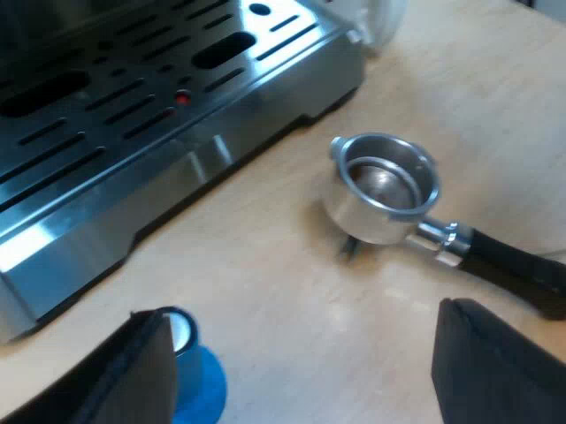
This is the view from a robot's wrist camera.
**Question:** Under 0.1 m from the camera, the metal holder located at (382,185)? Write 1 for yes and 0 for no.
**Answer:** 0

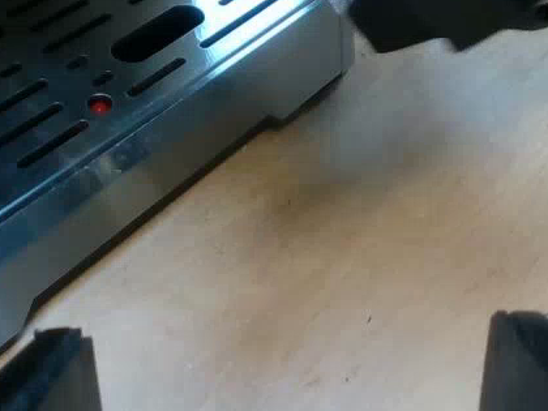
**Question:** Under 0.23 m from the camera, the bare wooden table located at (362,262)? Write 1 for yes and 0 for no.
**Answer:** 0

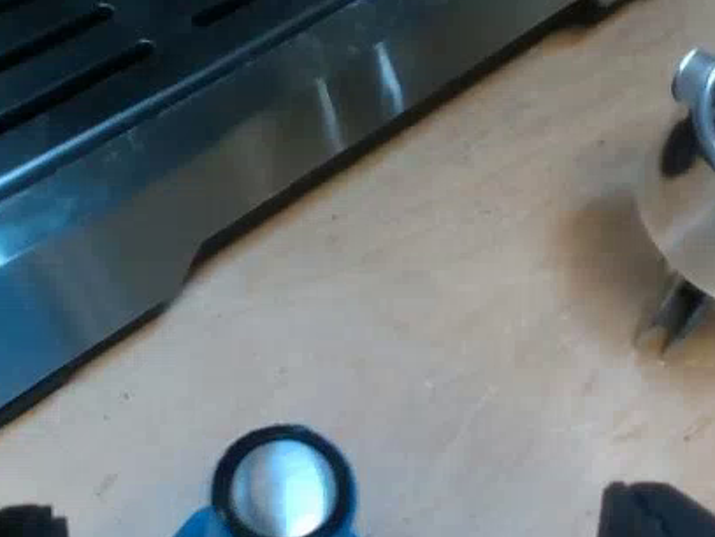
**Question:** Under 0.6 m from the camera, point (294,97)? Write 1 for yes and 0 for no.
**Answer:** 1

